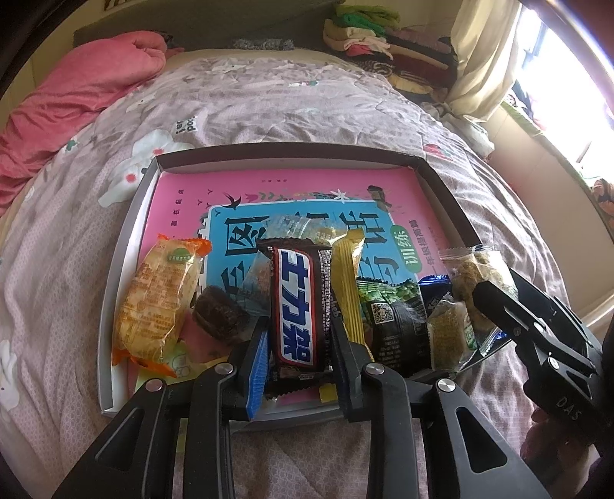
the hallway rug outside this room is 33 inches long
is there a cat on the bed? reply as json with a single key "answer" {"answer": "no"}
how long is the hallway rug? 33 inches
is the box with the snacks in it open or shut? open
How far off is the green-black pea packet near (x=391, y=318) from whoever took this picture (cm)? Approximately 13.6 centimetres
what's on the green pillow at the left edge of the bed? the pillow is pinkish red, not green
